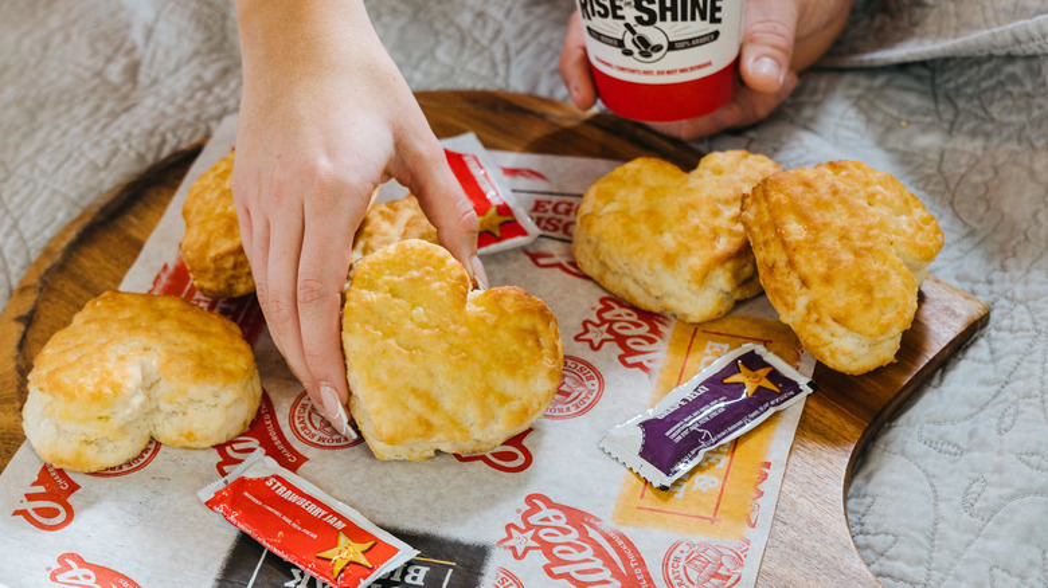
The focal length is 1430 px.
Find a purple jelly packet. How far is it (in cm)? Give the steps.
Location: (706, 414)
Edges: (617, 459), (789, 365)
Apparent size = sqrt((789 - 617)^2 + (459 - 365)^2) = 196 px
Physical size: about 7.3 cm
Depth = focal length * physical size / apparent size = 1430 * 7.3 / 196 = 53.3 cm
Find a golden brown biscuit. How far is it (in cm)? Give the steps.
Location: (137, 383)
Edges: (24, 407), (253, 356)
Apparent size = sqrt((253 - 24)^2 + (407 - 356)^2) = 235 px
Physical size: about 8.6 cm
Depth = focal length * physical size / apparent size = 1430 * 8.6 / 235 = 52.3 cm
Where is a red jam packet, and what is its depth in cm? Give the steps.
Location: (305, 524)
Edges: (216, 481), (397, 567)
Apparent size = sqrt((397 - 216)^2 + (567 - 481)^2) = 200 px
Physical size: about 7.1 cm
Depth = focal length * physical size / apparent size = 1430 * 7.1 / 200 = 50.8 cm
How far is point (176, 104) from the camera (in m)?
0.75
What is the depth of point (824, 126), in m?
0.70
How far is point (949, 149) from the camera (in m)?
0.67
